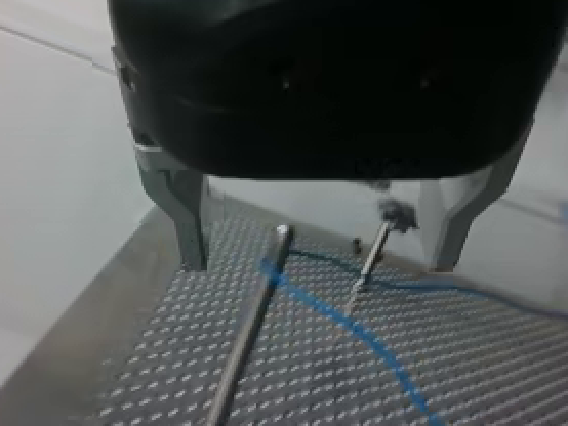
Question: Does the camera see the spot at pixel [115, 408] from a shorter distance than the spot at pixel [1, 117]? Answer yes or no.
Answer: Yes

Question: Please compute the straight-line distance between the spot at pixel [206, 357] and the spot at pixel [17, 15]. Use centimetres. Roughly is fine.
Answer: Approximately 109 cm

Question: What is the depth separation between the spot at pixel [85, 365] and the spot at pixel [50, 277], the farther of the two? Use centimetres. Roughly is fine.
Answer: Approximately 101 cm

